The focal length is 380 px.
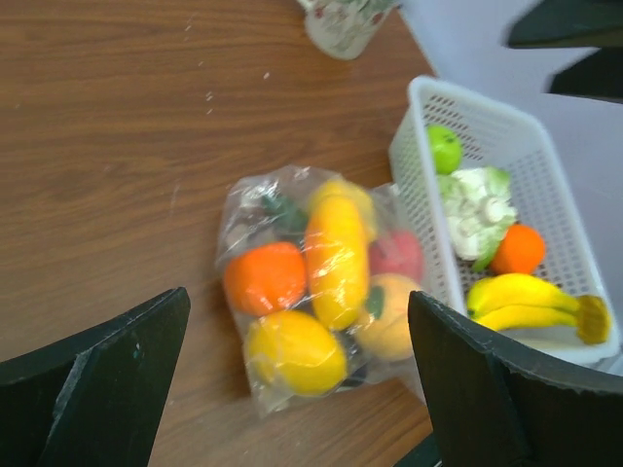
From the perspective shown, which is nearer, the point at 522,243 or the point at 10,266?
the point at 10,266

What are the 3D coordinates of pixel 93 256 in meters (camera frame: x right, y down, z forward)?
(-0.198, 0.017, 0.333)

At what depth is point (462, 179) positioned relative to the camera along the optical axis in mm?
471

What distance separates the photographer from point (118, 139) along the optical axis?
380mm

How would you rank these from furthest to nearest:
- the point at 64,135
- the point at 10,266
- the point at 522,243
the point at 522,243
the point at 64,135
the point at 10,266

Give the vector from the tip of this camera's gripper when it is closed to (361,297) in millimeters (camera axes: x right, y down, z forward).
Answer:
(45, 27, 174)

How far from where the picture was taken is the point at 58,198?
33.7 centimetres

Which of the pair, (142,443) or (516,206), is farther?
(516,206)

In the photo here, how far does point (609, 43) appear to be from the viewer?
0.626ft

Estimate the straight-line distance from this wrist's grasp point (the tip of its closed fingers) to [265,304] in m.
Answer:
0.165

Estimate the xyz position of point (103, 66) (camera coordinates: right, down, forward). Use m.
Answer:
(-0.230, -0.182, 0.402)

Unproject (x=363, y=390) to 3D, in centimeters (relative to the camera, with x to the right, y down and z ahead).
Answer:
(4.8, 16.2, 39.9)

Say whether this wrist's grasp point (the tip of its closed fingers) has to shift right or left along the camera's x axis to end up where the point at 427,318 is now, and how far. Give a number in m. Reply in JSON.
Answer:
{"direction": "right", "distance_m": 0.044}

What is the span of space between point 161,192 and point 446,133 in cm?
35.8

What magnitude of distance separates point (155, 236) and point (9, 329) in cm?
13.1

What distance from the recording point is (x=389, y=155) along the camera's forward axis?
0.548m

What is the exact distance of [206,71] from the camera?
1.509 feet

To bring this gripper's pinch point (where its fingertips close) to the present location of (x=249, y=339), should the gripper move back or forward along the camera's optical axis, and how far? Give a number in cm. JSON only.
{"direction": "forward", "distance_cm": 15.6}

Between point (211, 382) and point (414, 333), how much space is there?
10.11 inches

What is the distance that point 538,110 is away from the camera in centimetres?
61.9

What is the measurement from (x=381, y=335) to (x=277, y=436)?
0.443 feet

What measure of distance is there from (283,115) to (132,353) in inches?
16.88

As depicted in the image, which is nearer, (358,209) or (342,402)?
(358,209)

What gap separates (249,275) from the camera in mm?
311

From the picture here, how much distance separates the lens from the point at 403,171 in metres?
0.493

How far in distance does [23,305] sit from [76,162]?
13.7 centimetres

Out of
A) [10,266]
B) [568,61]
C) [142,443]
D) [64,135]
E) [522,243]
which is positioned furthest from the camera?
[568,61]
